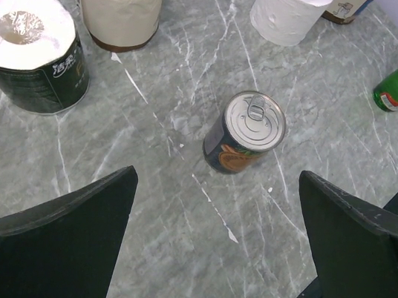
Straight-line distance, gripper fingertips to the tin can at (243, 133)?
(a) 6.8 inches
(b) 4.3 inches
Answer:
a
